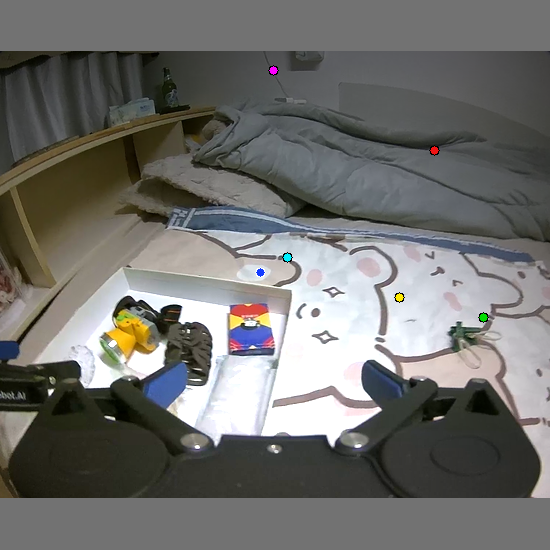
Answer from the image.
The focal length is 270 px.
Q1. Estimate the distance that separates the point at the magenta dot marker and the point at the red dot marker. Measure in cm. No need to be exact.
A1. 77

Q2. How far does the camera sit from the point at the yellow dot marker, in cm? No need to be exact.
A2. 43

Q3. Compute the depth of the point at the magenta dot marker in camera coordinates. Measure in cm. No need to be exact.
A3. 98

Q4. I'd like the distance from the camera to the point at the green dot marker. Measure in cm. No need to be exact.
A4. 37

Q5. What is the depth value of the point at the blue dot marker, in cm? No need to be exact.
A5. 52

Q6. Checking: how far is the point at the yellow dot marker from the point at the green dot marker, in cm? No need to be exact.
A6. 17

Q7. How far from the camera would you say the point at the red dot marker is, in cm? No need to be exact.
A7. 79

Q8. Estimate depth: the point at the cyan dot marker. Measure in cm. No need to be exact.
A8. 54

